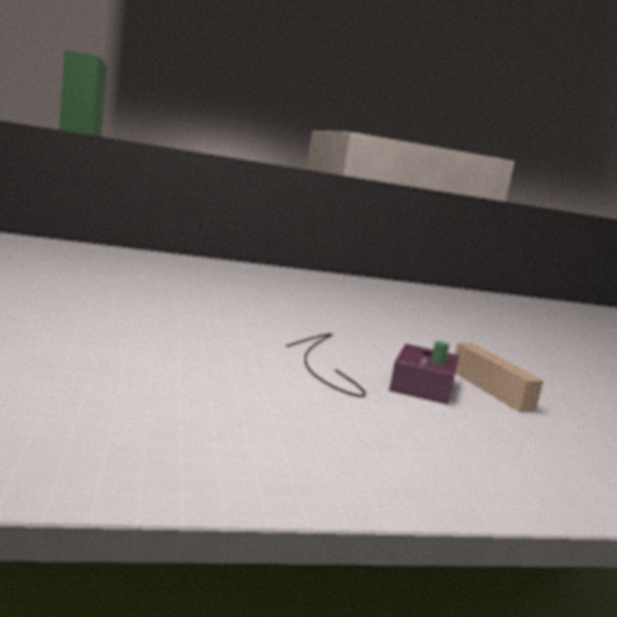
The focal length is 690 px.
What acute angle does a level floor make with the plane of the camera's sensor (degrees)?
77
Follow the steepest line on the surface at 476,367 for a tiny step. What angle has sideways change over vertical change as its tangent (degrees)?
0
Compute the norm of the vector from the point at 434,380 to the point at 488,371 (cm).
11
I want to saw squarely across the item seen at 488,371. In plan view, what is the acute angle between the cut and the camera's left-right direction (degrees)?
25
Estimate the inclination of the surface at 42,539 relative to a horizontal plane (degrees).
90
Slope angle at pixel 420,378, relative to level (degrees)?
89
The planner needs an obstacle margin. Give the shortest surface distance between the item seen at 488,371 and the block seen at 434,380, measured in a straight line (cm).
3
